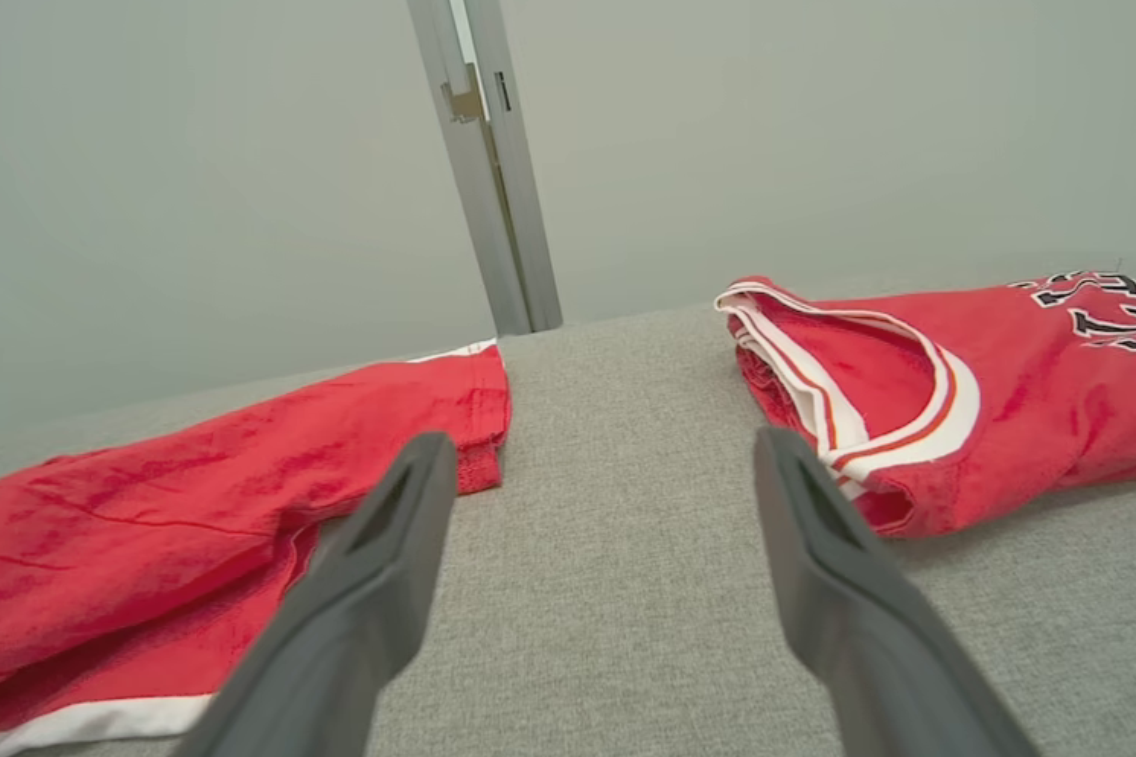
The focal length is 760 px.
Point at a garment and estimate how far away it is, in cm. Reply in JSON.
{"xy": [25, 625], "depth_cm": 25.4}
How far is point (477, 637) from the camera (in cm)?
27.0
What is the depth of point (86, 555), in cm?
27.8
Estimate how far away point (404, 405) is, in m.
0.384
